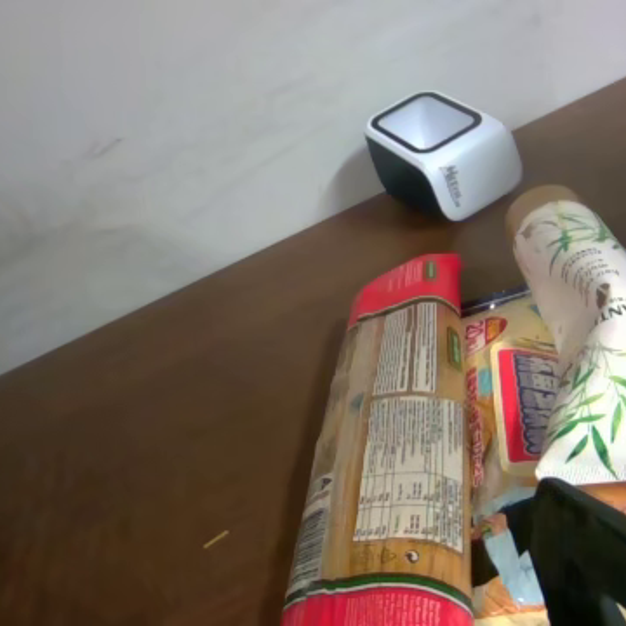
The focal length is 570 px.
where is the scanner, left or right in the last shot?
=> right
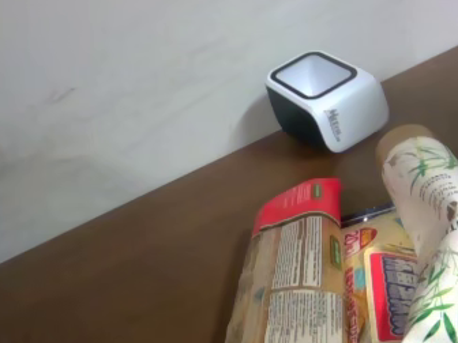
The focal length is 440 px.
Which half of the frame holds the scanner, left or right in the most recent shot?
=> right
